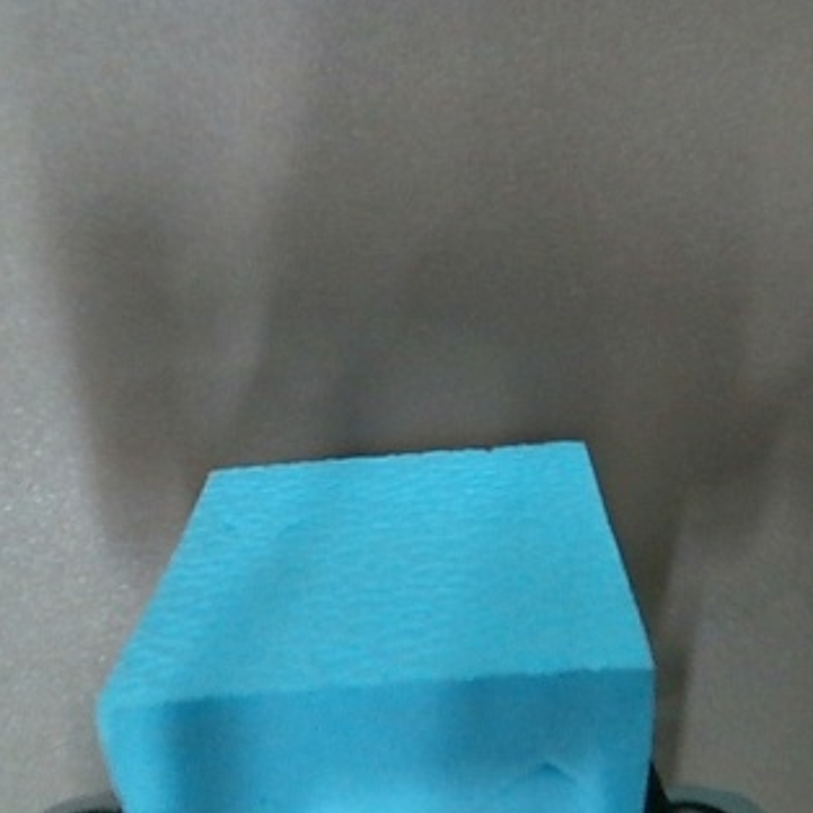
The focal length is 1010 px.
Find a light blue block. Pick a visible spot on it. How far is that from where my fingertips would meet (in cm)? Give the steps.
Where the fingertips would meet: at (413, 726), depth ≈ 16.4 cm
Light blue block: at (379, 695), depth ≈ 10.4 cm
Ahead = object depth − fingertip depth = 10.4 − 16.4 = -6.0 cm
Right of the fingertips ≈ 0.0 cm
Down from the fingertips ≈ -2.5 cm
Distance = √(ahead² + right² + down²) = √((-6.0)² + 0.0² + (-2.5)²) = 6.5 cm
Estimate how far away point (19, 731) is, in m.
0.164
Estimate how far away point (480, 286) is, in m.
0.150
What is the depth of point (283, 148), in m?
0.139
